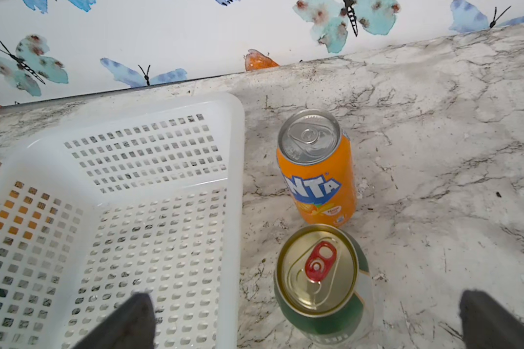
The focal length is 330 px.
Q: lateral offset of the basket @ <107, 216> from the end effector's fingertips.
left: 23.9 cm

gripper pushed 11 cm where it points... still short of the basket @ <107, 216>? True or false?
true

